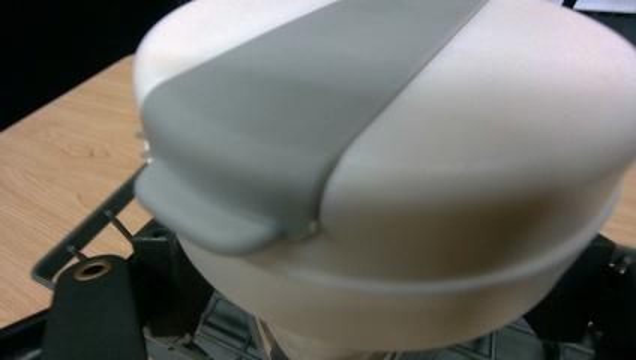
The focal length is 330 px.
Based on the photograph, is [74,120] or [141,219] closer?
[141,219]

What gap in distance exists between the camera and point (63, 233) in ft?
0.89

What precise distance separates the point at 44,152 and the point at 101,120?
0.213 ft

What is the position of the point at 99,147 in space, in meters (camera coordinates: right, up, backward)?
(-0.233, 0.034, -0.347)

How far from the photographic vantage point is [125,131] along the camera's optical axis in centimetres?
36.3

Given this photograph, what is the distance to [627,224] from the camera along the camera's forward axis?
23.9 centimetres

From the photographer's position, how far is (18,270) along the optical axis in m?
0.25

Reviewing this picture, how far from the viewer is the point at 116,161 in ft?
1.08

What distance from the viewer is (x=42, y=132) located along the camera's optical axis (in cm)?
37.3

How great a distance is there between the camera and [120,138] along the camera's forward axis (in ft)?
1.17

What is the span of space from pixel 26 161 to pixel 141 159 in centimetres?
12.8

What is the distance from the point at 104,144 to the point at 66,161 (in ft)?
0.12

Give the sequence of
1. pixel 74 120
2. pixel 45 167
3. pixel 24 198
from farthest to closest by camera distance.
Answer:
1. pixel 74 120
2. pixel 45 167
3. pixel 24 198

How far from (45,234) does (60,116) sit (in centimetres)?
19.5

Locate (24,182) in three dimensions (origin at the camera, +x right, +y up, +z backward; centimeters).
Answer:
(-28.6, -0.3, -31.7)

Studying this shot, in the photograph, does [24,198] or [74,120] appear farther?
[74,120]

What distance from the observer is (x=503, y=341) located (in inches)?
7.22

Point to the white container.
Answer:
[390,173]
